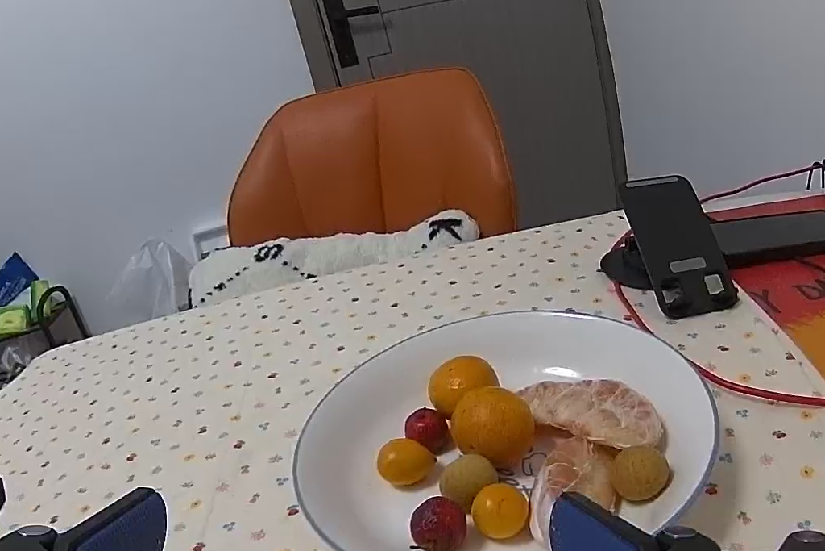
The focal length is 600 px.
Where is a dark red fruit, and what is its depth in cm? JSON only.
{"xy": [438, 525], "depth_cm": 24.9}
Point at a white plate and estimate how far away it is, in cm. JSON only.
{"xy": [353, 507], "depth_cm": 28.6}
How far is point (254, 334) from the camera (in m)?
0.532
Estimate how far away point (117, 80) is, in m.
1.605
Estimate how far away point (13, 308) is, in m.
1.757
